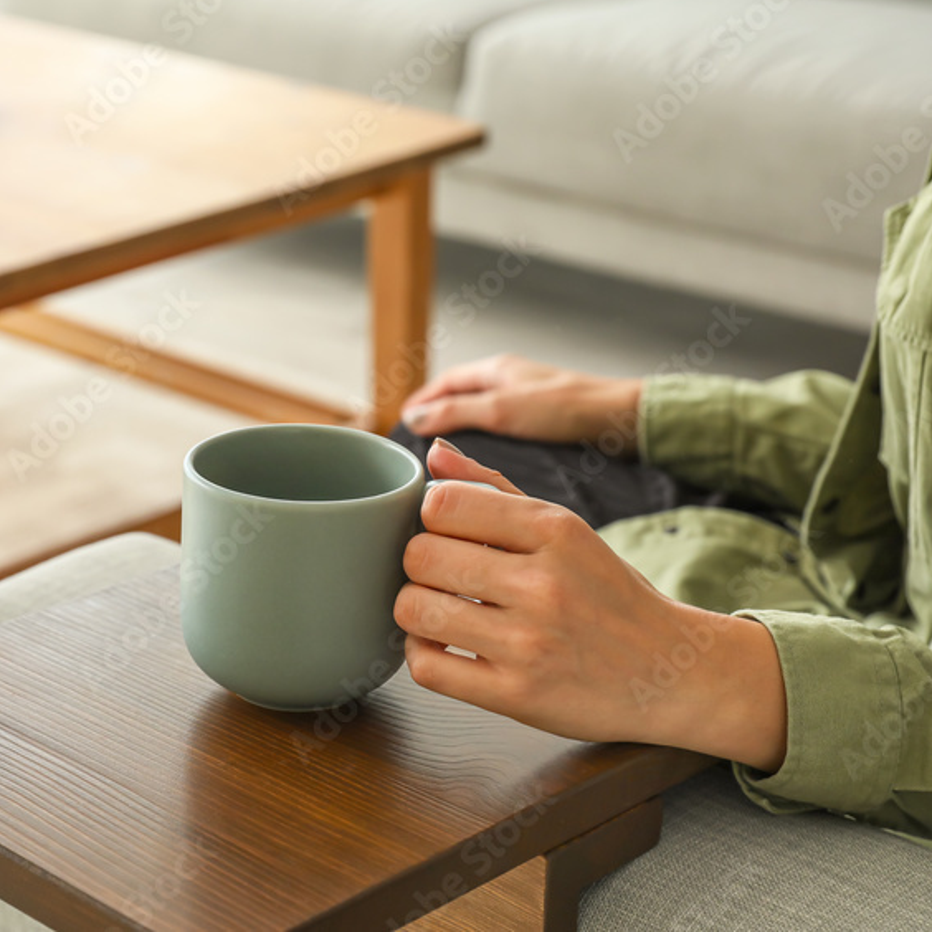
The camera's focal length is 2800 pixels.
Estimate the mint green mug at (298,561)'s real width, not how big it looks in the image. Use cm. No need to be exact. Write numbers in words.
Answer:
Nine centimetres
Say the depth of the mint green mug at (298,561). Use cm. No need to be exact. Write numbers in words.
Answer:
One hundred seven centimetres
